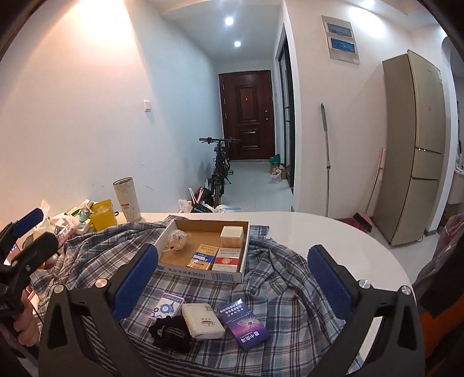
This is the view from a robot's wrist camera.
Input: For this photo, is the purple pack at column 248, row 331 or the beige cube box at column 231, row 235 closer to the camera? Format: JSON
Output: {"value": "purple pack"}
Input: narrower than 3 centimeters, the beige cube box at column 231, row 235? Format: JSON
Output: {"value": false}
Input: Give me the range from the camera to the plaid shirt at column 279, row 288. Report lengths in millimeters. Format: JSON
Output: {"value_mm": 307}
